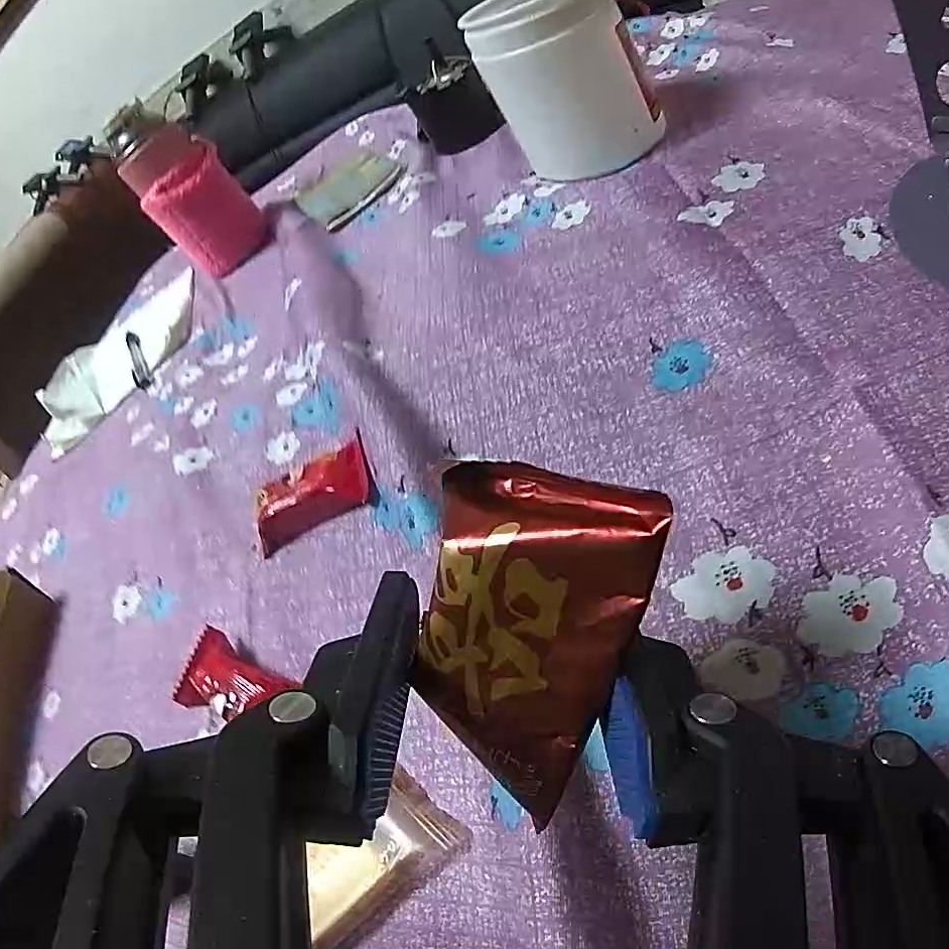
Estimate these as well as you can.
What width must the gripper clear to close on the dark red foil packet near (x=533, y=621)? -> 3.2 cm
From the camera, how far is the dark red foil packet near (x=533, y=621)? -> 8.9 cm
